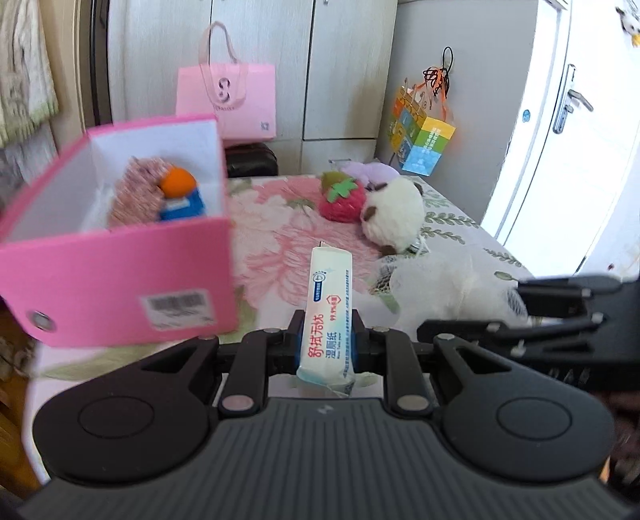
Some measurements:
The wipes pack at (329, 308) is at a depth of 0.133 meters.
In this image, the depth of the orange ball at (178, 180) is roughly 0.320 meters.
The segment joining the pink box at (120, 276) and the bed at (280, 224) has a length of 0.226 meters.
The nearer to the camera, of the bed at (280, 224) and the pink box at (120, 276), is the pink box.
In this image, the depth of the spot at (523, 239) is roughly 0.852 meters.
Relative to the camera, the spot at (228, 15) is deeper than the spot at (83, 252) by 0.575 meters.
